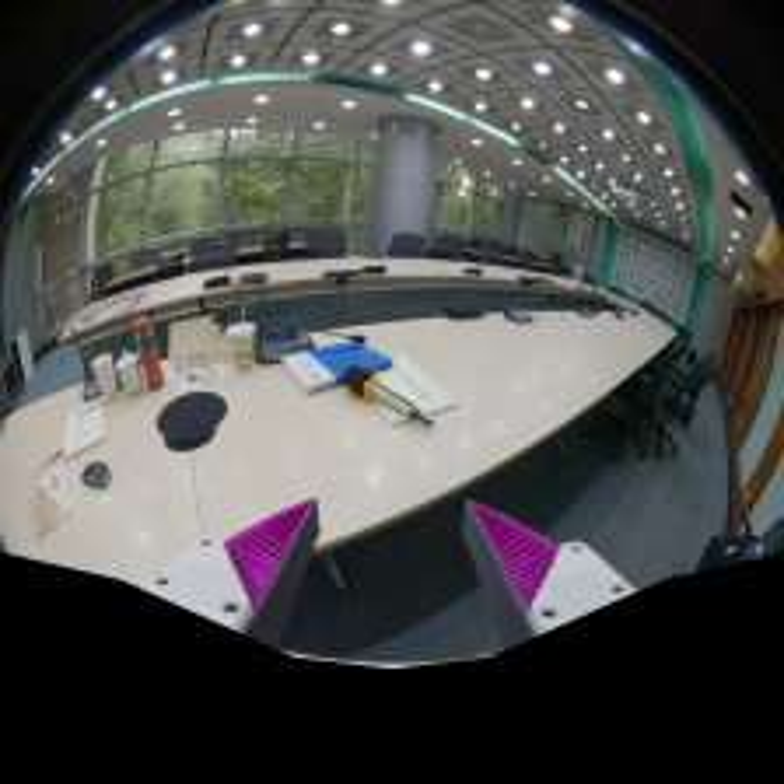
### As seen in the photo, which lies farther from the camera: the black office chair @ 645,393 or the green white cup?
The black office chair

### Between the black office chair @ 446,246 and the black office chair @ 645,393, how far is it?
3911 mm

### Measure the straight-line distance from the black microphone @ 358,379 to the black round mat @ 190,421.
454 mm

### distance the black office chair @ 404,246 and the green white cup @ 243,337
3495 mm

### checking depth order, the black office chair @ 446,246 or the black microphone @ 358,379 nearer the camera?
The black microphone

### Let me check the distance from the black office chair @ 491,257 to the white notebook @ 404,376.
3905 mm

